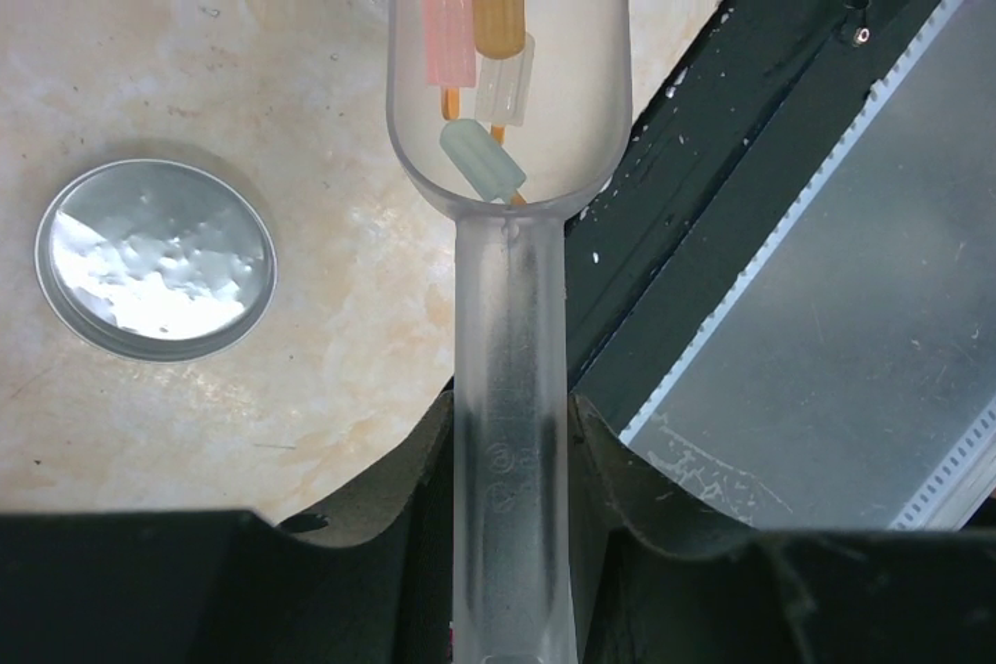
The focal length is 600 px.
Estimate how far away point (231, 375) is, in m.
0.278
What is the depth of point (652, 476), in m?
0.096
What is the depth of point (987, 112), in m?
0.405
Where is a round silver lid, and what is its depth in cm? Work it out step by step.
Location: (157, 262)
Endpoints: (155, 161), (155, 360)
Size in the image = 360 - 161 = 199 px
Physical size ≈ 8.4 cm
Distance from the camera = focal length * physical size / size in the image = 600 * 8.4 / 199 = 25.3 cm
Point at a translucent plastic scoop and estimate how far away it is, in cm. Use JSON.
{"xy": [542, 51], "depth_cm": 12.5}
